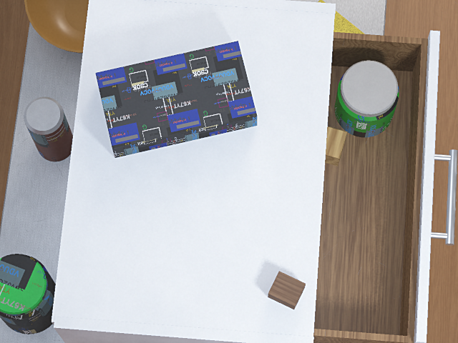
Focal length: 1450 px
**Question:** What is the depth value of the box seen at 177,99 in metres?
**Answer:** 1.71 metres

**Question:** Looking at this photo, what's the depth of the jar seen at 366,98 in metres?
**Answer:** 1.79 metres

**Question:** Could you check which is nearer to the camera, the block seen at 286,290 or the can seen at 49,128?
**Answer:** the block

**Question:** Distance of point 388,319 from the lens in metres?
**Answer:** 1.81 metres

**Question:** Can you tell if point 51,56 is more than 1.4 metres away from the camera? Reply YES or NO.
**Answer:** YES

**Question:** distance camera point 419,324
[metres]
**Answer:** 1.68 metres

**Question:** How far apart are the box seen at 177,99 and point 44,8 in real space, point to point in metres?
**Answer:** 0.45 metres

**Question:** Range to point 84,51 in metres?
**Answer:** 1.77 metres

